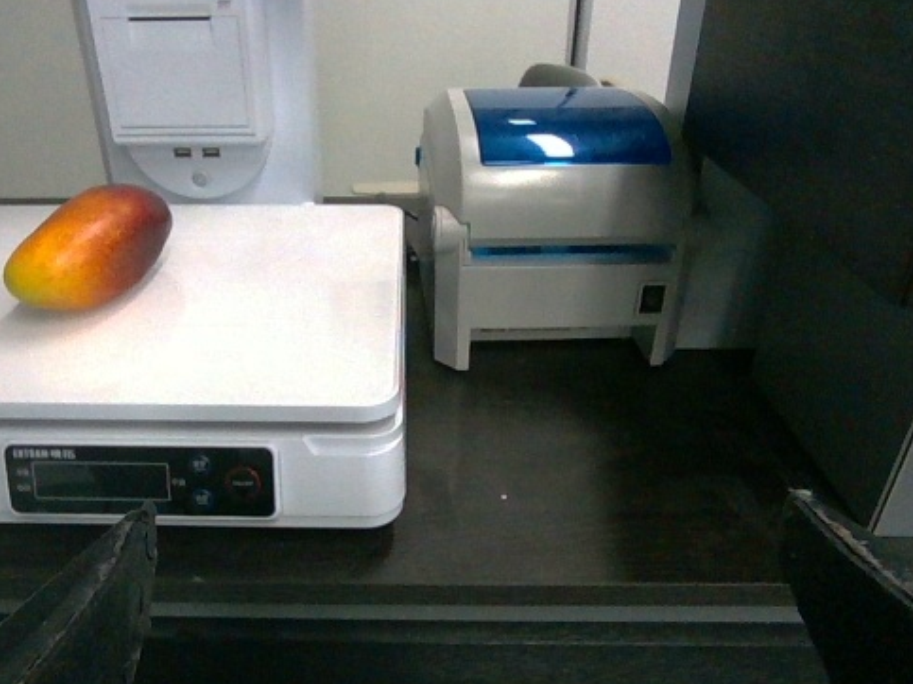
<question>Does aligning the hand with the mango at (89, 248) involve moving right? Return JSON.</question>
<answer>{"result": false}</answer>
<question>How far does the TCP still need to travel forward to reach the level of the mango at (89, 248), in cm? Return JSON.</question>
<answer>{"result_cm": 31.2}</answer>
